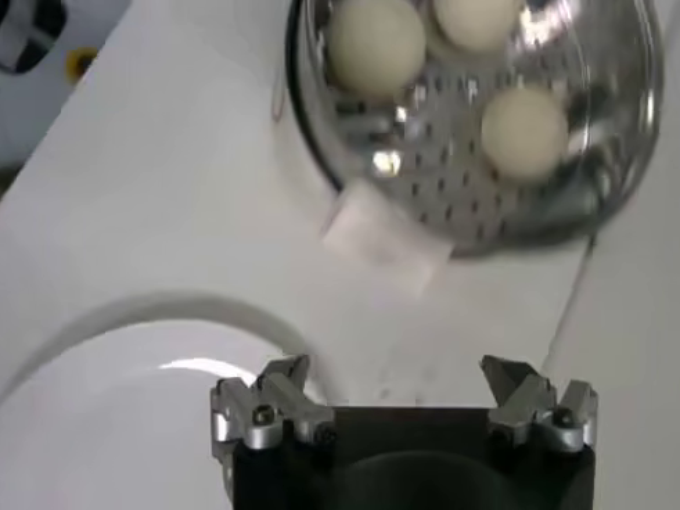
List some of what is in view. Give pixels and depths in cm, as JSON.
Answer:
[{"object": "perforated basket", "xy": [619, 139], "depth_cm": 36.1}]

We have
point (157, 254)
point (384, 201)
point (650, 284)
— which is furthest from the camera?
point (650, 284)

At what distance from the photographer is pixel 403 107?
1.187 ft

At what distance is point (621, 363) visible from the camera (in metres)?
0.581

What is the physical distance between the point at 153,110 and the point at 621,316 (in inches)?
24.35

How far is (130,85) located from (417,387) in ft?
1.409

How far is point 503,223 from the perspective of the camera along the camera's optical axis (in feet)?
1.239

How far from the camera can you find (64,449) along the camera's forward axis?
41.9 centimetres

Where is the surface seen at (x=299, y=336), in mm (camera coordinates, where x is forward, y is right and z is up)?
(481, -41, -85)

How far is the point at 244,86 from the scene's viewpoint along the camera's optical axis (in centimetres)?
47.2

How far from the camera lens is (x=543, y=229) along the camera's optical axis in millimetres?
365

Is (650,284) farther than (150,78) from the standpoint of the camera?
Yes

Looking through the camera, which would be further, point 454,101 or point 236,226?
point 236,226

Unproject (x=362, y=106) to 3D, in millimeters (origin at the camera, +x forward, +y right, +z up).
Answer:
(352, 18, 115)

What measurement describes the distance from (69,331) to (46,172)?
0.143 m

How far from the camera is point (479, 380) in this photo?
53.6 centimetres

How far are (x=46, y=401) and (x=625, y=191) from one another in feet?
1.681

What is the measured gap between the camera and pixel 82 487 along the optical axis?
42.3cm
